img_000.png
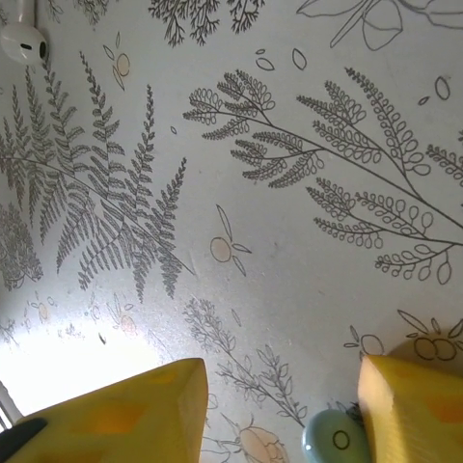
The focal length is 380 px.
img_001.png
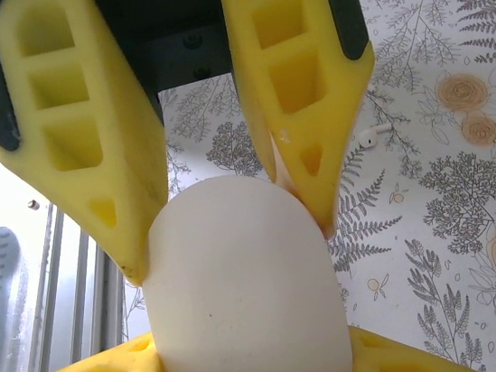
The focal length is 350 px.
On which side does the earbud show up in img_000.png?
left
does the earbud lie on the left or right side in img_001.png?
right
